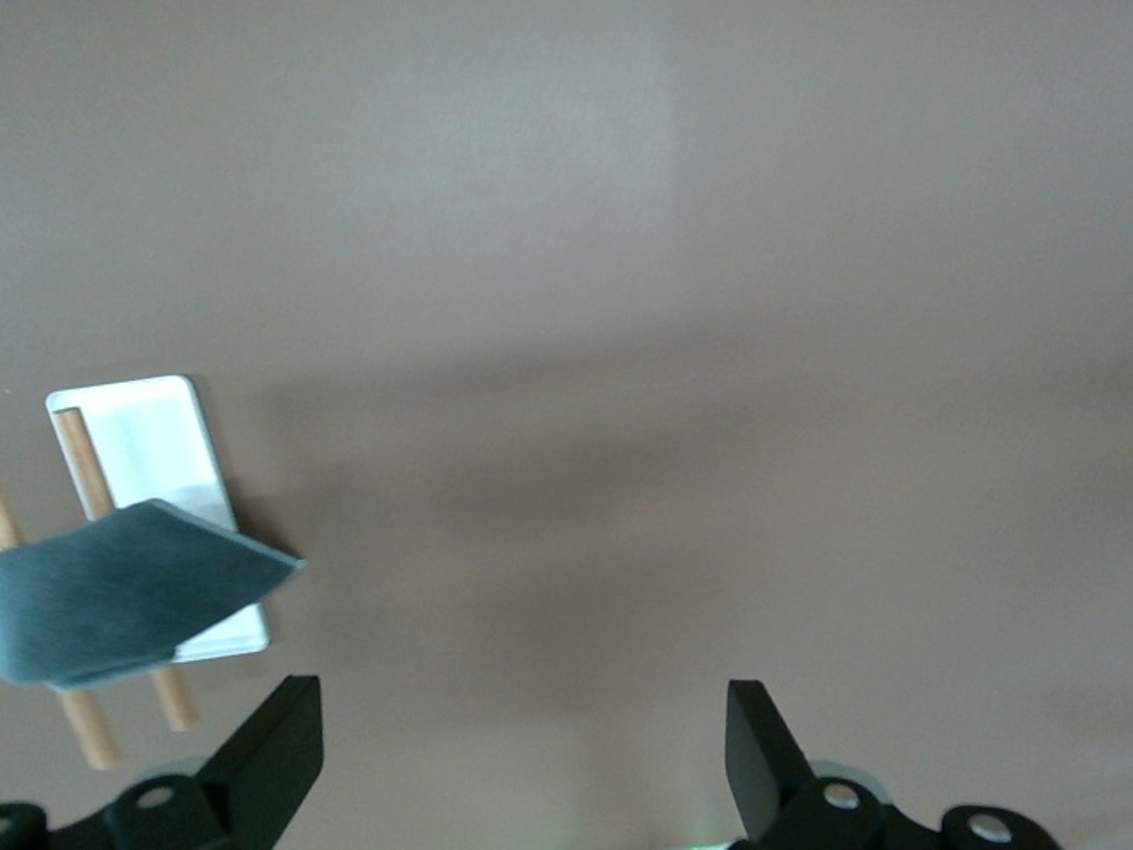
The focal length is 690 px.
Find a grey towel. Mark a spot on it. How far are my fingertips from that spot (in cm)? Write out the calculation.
Where the fingertips would meet: pixel (528, 692), depth ≈ 16.4 cm
Grey towel: pixel (100, 601), depth ≈ 45.7 cm
Forward = object depth - fingertip depth = 45.7 - 16.4 = 29.3 cm
Right of the fingertips ≈ -30.7 cm
Down from the fingertips ≈ 5.1 cm
Straight-line distance = sqrt(forward^2 + right^2 + down^2) = sqrt(29.3^2 + (-30.7)^2 + 5.1^2) = 42.7 cm
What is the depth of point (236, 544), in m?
0.53
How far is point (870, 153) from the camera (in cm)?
48.8
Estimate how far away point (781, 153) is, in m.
0.49
